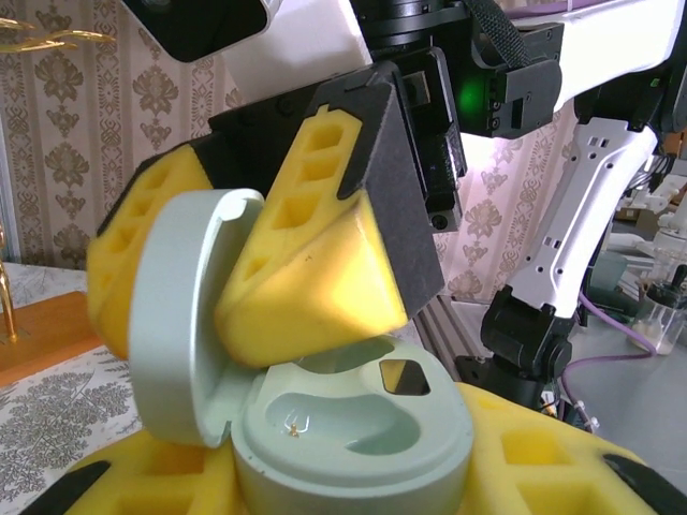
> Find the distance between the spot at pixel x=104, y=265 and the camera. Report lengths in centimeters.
10.9 centimeters
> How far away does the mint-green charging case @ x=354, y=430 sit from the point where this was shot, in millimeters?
69 millimeters
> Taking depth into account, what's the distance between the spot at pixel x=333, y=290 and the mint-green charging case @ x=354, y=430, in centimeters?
2.5 centimeters
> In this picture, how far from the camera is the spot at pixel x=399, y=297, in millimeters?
91 millimeters
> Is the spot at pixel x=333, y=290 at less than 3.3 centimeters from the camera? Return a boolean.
false
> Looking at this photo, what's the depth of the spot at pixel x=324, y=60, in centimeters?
13.3 centimeters
